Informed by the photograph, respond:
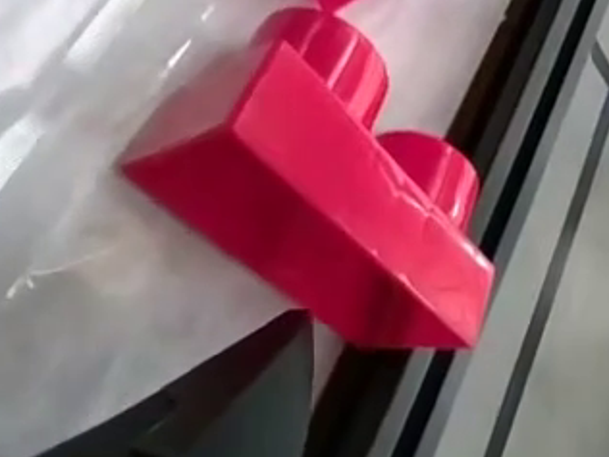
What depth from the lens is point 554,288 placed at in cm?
169.0

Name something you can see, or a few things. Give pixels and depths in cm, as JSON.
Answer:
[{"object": "single red block", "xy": [320, 182], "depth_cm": 10.3}]

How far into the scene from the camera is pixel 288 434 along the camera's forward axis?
9.4cm

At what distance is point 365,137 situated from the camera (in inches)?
4.29

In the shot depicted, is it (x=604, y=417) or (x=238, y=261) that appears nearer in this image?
(x=238, y=261)

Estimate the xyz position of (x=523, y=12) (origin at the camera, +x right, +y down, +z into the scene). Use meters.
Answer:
(0.065, -0.064, 0.176)

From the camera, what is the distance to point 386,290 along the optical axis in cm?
11.7

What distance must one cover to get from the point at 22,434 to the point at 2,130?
4.8cm

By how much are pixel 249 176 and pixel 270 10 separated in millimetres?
48

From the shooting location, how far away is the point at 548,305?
1671 millimetres

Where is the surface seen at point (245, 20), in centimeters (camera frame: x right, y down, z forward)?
(-1.1, -4.2, 13.0)

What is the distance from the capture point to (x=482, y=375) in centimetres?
150.3

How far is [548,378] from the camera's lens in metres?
1.670

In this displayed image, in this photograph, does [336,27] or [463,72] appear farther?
[463,72]

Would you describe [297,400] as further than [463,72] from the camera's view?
No

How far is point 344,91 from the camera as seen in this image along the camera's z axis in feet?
0.355

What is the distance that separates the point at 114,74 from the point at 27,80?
14 mm

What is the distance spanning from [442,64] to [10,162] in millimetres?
105
